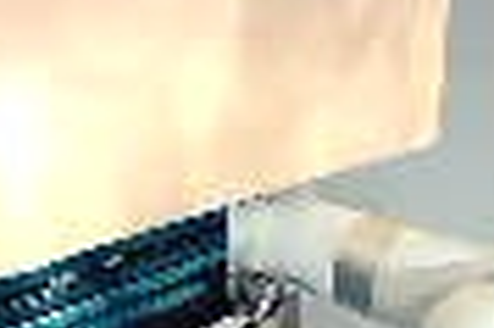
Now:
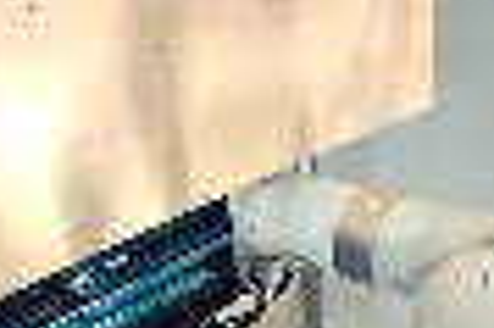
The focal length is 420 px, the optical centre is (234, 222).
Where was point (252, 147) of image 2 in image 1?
[256, 163]
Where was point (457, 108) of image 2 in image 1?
[457, 151]
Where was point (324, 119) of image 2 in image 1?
[331, 144]
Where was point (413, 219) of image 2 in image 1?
[417, 250]
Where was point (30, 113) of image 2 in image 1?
[39, 97]
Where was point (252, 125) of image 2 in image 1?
[261, 141]
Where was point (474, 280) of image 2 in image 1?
[475, 318]
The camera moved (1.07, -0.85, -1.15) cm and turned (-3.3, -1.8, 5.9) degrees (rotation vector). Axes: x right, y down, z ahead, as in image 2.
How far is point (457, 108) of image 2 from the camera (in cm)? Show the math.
Same point in image 1: (457, 151)
Lens distortion: too large to triangulate
Depth by eye ≈ 107.2 cm
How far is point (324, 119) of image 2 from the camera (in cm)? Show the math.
Same point in image 1: (331, 144)
Lens distortion: small
With the camera's turn undone = (331, 144) rotated by (3.3, 1.8, -5.9) degrees = (336, 108)
Shift in x = 336 - 324 = 12 px
Pixels from centre = 336 - 234 = 102 px
Depth = (focal length * move right - pixels from centre * move ahead) / shift = (420 * 1.07 - 102 * (-1.15)) / 12 = (449.4 - (-117.3)) / 12 = 566.7 / 12 = 47.2 cm
